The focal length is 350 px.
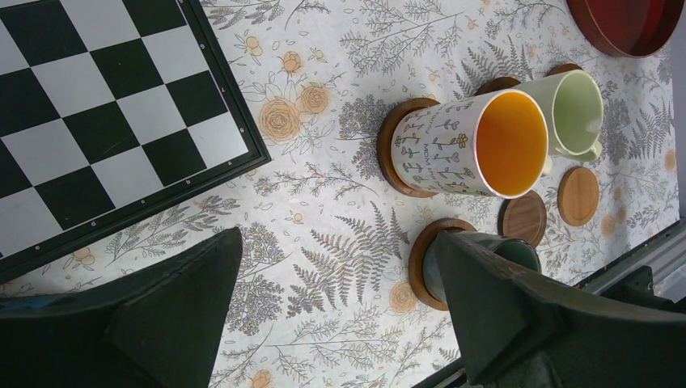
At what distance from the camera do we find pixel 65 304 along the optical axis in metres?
0.07

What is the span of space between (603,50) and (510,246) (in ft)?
1.31

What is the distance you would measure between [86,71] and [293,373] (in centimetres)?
31.3

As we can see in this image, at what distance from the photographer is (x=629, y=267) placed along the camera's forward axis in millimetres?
591

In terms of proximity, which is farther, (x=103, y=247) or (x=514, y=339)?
(x=103, y=247)

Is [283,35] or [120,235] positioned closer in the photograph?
[120,235]

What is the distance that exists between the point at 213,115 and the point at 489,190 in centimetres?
22.7

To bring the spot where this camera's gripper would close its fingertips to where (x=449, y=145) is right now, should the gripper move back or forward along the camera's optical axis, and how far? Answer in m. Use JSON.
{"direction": "forward", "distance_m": 0.130}

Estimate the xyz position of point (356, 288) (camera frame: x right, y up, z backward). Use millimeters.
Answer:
(12, -96, -370)

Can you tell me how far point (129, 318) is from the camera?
71mm

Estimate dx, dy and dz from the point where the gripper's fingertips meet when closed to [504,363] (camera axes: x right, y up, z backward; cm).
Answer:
(4.4, -2.5, 5.8)

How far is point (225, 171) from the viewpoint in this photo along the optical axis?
286 millimetres

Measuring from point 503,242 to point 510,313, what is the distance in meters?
0.26

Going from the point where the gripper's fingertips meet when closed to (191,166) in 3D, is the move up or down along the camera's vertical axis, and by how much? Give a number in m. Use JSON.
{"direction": "up", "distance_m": 0.044}

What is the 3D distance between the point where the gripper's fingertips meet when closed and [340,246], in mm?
212

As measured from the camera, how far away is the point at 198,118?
274mm

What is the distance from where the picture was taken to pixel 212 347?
11.7 centimetres

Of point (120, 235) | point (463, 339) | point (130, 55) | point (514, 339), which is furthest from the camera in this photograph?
point (120, 235)

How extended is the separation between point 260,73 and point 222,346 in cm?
25.0

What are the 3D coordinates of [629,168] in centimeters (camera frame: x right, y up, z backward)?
(48.2, 4.9, -58.1)

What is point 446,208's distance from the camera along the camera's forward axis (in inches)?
16.38

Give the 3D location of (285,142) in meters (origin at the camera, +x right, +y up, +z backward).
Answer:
(-0.055, 0.052, -0.327)

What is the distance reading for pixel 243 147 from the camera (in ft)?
0.95

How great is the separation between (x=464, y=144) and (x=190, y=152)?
214mm

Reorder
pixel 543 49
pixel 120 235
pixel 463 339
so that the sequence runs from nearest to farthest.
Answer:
1. pixel 463 339
2. pixel 120 235
3. pixel 543 49

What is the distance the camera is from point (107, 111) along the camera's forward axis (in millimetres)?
248

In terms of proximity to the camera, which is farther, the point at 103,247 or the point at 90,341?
the point at 103,247
